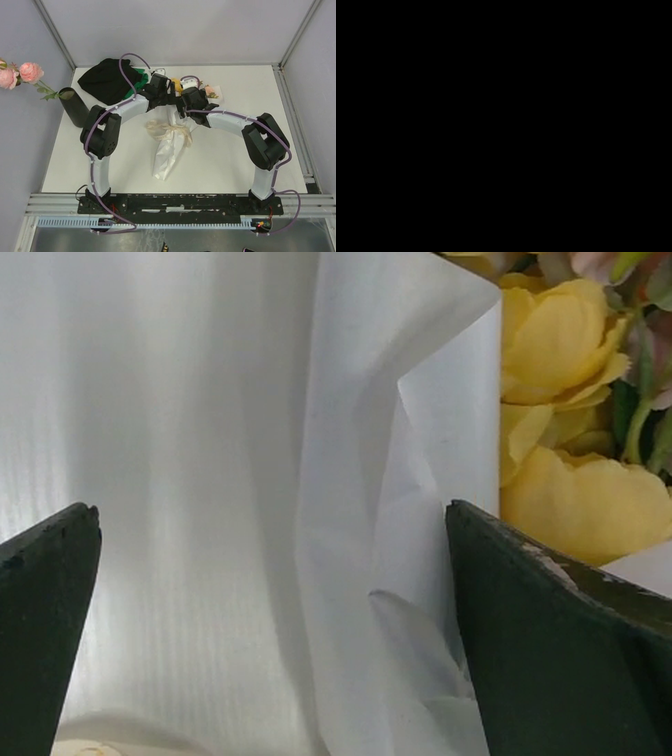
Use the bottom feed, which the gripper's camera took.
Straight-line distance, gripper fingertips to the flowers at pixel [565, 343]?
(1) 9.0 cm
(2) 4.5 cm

1

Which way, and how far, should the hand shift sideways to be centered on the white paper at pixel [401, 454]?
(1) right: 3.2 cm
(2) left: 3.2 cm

1

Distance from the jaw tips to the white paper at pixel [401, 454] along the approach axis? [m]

0.007 m.

